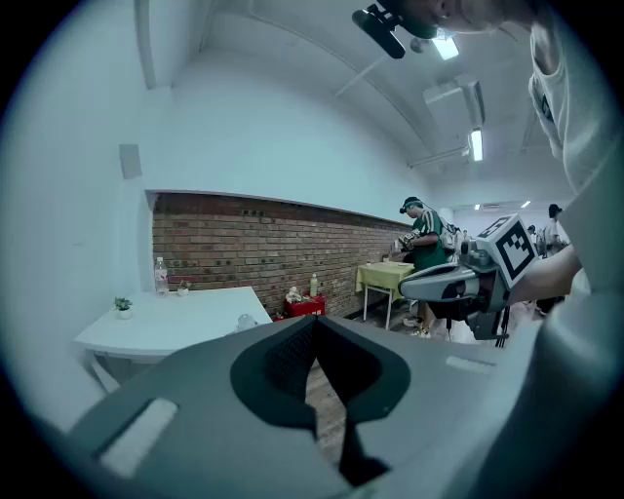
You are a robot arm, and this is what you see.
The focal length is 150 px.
In terms of distance to the camera, which is greater: the spot at pixel column 337, row 178 or the spot at pixel column 204, row 239?
spot at pixel column 337, row 178
Estimate the camera's range to the spot at pixel column 341, row 237. Report lengths in metres. Leave out the unit.
1.707
Report the point-to-point distance between the spot at pixel column 295, row 242 and the spot at pixel column 337, row 178. Report lengths in metres. Leave out the unit.
0.819
Find the distance between the spot at pixel column 271, row 127 and the camera. Report lengths in metres. Leave out the unit.
1.058
Depth reading at the spot at pixel column 288, row 196, in metres? Leave out the unit.
1.186
From this vantage point, how far off is the spot at pixel column 295, row 242, in metres? Leave out the unit.
1.379
is the camera less than 0.6 m away from the spot at pixel column 258, row 239
(yes/no)
No.
